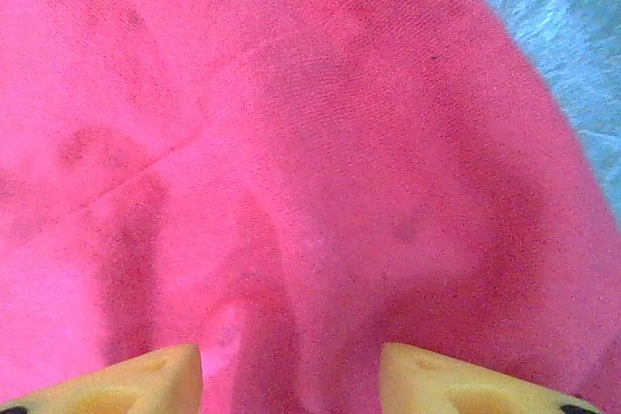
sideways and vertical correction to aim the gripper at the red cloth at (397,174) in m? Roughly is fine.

right: 0.02m, up: 0.04m

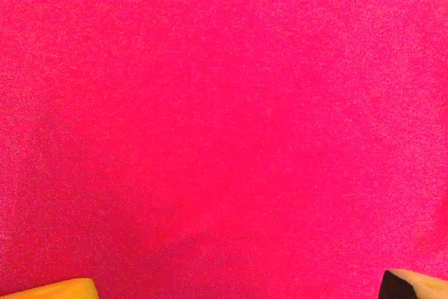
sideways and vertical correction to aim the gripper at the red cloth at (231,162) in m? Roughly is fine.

left: 0.00m, up: 0.03m

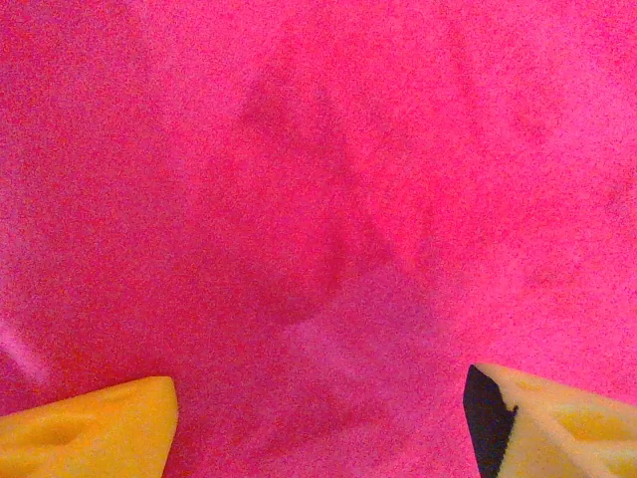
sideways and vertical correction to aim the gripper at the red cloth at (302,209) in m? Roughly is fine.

left: 0.00m, up: 0.04m

